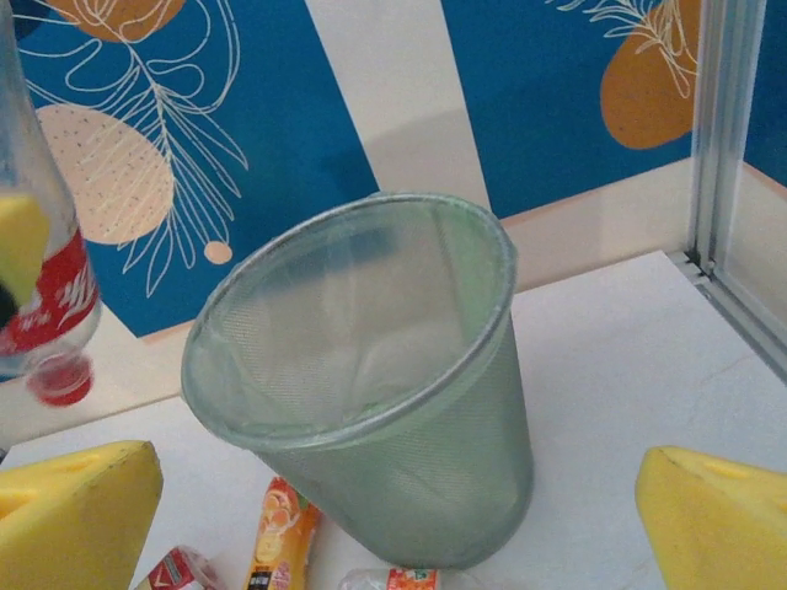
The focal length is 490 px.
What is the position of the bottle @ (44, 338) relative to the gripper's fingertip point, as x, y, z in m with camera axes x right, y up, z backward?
(-0.153, 0.015, -0.116)

